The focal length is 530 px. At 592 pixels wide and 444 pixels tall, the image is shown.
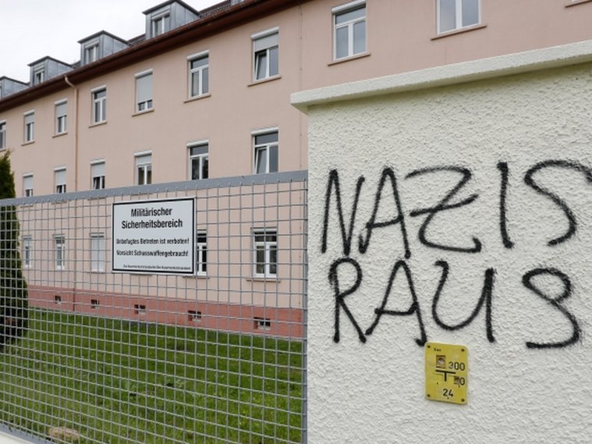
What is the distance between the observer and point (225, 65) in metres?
14.9

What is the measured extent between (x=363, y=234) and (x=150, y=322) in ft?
5.53

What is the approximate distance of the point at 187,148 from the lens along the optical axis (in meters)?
15.6

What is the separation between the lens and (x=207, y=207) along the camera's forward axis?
2.91 m

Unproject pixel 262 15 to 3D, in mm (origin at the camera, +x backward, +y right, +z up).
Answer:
(-14007, -893, 5511)

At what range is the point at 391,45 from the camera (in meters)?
11.9

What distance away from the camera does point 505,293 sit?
197 cm

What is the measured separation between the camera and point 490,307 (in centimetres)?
199

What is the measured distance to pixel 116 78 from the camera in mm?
17917

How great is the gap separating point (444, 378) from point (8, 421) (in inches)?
137

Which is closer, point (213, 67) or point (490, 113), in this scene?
point (490, 113)

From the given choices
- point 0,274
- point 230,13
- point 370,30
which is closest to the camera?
point 0,274

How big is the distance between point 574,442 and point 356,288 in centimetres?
97

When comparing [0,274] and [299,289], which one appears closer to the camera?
[299,289]

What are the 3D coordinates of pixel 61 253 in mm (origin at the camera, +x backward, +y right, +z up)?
(-3828, -1706, -227)

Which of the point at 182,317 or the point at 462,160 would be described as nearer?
the point at 462,160

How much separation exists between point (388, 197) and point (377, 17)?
35.9 feet

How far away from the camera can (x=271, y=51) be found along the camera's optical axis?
14.0m

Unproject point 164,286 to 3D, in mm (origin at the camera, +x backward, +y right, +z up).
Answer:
(-3105, -778, -382)

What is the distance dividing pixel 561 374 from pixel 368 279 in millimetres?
793

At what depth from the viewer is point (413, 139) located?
2.16 m

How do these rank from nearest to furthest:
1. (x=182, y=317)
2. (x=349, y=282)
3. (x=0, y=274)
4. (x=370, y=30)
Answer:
1. (x=349, y=282)
2. (x=182, y=317)
3. (x=0, y=274)
4. (x=370, y=30)

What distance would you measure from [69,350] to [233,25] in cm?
1275
